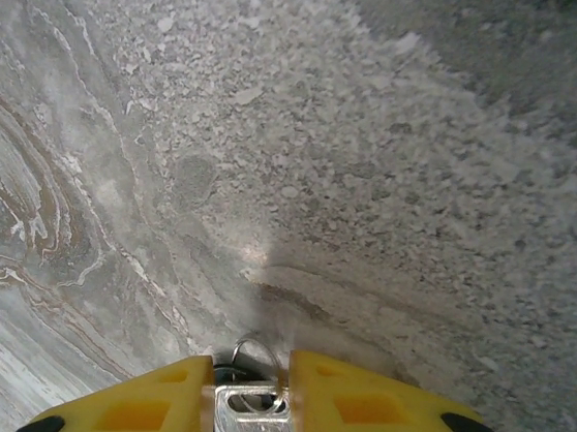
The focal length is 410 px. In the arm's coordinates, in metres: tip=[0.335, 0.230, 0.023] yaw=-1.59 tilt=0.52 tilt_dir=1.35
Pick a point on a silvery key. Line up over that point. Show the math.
Silvery key: at (251, 413)
Spot straight below the gripper: (266, 353)
Gap right in the picture ≈ -0.002 m
Gap up in the picture ≈ -0.017 m
Picture right, in the arm's axes = (cos(yaw), sin(yaw)) = (cos(-1.59), sin(-1.59)) = (-0.019, -1.000)
Picture up, in the arm's axes = (-sin(yaw), cos(yaw)) = (1.000, -0.019)
Move = gap right × picture right + gap up × picture up = -0.002 × (-0.019, -1.000) + (-0.017) × (1.000, -0.019) = (-0.017, 0.002) m
Goal = tip + move = (0.335, 0.230) + (-0.017, 0.002) = (0.318, 0.232) m
Length of the move = √((-0.017)² + 0.002²) = 0.017 m
Lined up before moving (within 0.02 m)? 0.017 < 0.02, so yes
